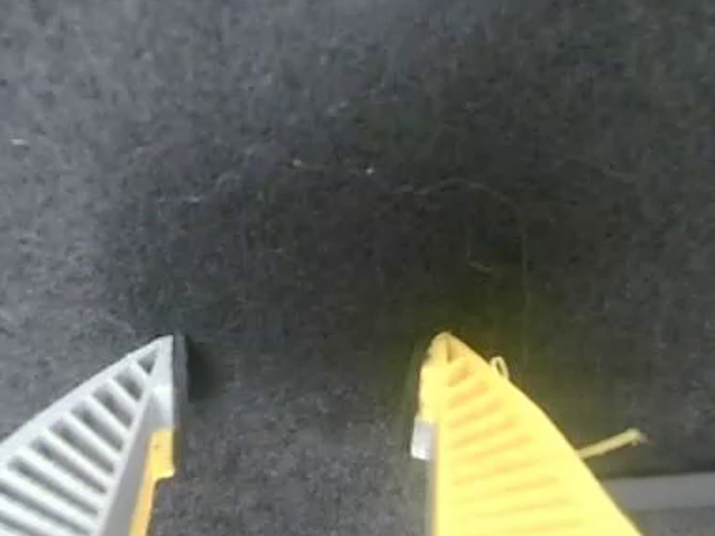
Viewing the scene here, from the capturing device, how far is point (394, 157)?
0.458ft

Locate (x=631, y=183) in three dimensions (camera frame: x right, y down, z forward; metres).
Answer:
(0.044, -0.014, 0.143)

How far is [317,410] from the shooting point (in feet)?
0.54

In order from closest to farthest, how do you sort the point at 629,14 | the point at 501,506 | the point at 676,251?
the point at 501,506 < the point at 629,14 < the point at 676,251

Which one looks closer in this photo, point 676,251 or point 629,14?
point 629,14

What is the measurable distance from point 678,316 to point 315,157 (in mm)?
70

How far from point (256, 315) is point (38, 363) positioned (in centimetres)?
4.2

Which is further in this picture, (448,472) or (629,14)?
(629,14)

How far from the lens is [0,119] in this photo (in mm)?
132

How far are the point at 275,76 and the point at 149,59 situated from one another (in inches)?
0.77

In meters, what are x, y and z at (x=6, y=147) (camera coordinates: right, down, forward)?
(-0.057, -0.020, 0.134)

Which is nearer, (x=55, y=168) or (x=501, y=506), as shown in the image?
(x=501, y=506)

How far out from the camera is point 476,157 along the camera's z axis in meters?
0.14

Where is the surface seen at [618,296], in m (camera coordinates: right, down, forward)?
(0.045, 0.005, 0.154)

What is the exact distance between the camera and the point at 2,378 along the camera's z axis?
6.14 inches

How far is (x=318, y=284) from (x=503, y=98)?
44 millimetres

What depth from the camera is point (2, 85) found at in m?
0.13

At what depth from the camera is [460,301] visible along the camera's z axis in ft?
0.50

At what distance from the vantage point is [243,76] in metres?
0.13

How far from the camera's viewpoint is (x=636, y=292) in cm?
15.4

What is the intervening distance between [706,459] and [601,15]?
0.298ft

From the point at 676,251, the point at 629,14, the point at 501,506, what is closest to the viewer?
the point at 501,506
